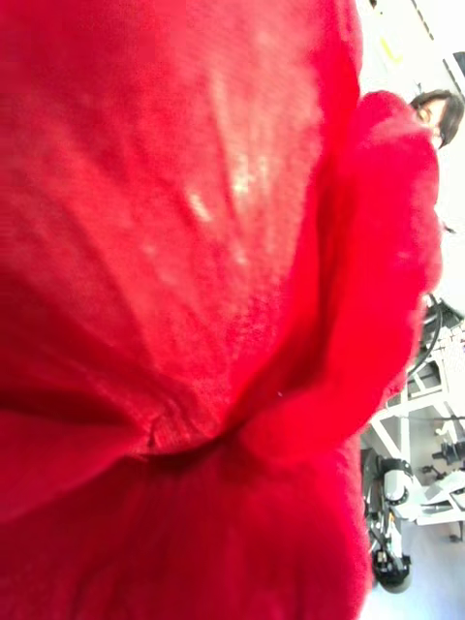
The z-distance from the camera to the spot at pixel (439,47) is 4.10 m.
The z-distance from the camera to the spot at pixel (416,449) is 3.58 m.
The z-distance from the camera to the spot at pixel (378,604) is 2.03 m.
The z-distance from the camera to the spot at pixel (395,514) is 2.15 m.
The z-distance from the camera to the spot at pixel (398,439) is 2.94 m.
